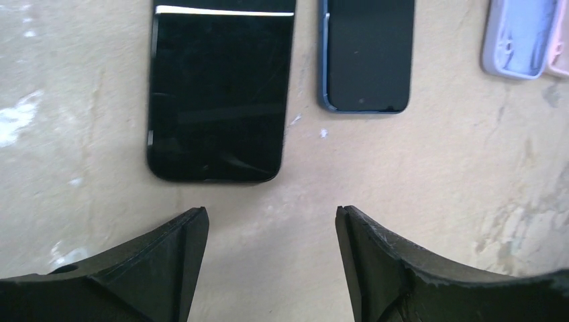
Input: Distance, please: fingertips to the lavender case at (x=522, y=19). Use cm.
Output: approximately 27.1 centimeters
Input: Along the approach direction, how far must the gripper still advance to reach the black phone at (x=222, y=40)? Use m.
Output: approximately 0.061 meters
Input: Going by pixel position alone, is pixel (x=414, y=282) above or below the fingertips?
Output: below
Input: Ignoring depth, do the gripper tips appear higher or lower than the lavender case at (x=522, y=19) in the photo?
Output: lower
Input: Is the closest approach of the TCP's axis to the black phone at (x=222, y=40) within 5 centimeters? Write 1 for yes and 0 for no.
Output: 0
